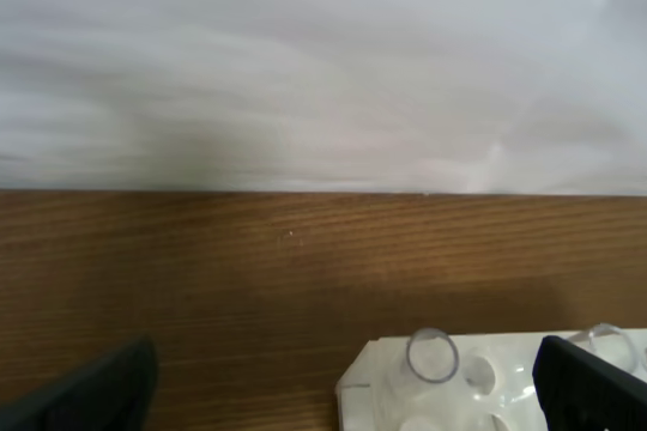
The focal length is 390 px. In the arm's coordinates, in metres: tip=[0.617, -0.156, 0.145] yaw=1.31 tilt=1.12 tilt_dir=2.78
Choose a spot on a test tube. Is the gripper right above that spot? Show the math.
Test tube: pixel (605, 340)
Going straight down, the gripper lands: below the picture
Offset right in the picture ≈ 0.129 m
Offset up in the picture ≈ 0.036 m
Picture right, in the arm's axes = (cos(yaw), sin(yaw)) = (cos(1.31), sin(1.31)) = (0.258, 0.966)
Picture up, in the arm's axes = (-sin(yaw), cos(yaw)) = (-0.966, 0.258)
Move = offset right × picture right + offset up × picture up = 0.129 × (0.258, 0.966) + 0.036 × (-0.966, 0.258) = (-0.001, 0.134) m
Target = tip + move = (0.617, -0.156) + (-0.001, 0.134) = (0.616, -0.022) m
Distance to move = √((-0.001)² + 0.134²) = 0.134 m
Lined up (within 0.02 m)? 0.134 ≥ 0.02, so no
